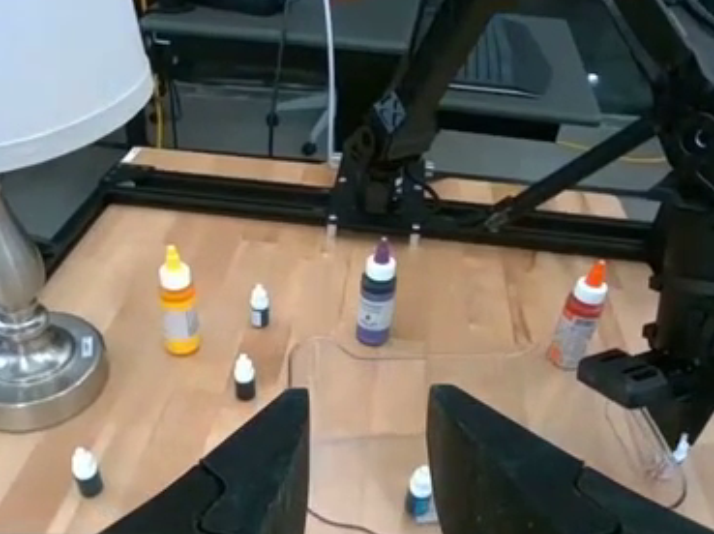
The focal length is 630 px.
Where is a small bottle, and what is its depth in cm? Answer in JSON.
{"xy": [585, 302], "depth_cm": 59.5}
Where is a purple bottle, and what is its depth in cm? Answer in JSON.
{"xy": [378, 281], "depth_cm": 61.0}
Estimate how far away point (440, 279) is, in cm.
76.4
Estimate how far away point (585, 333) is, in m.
0.61
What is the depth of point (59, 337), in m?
0.57
